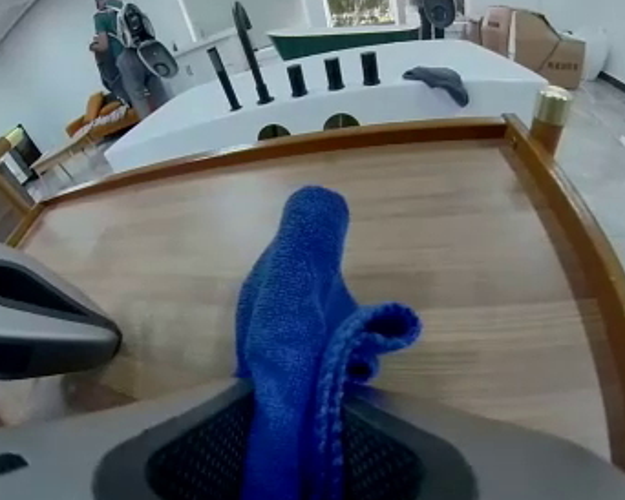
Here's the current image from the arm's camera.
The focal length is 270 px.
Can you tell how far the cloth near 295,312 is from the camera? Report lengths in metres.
0.097 m.

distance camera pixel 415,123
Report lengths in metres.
0.210 m.

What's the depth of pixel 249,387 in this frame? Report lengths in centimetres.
9.1 cm.

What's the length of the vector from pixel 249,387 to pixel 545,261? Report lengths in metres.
0.155 m.

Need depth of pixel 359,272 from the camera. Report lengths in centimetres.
14.9 cm.

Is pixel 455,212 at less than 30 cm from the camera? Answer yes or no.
Yes.

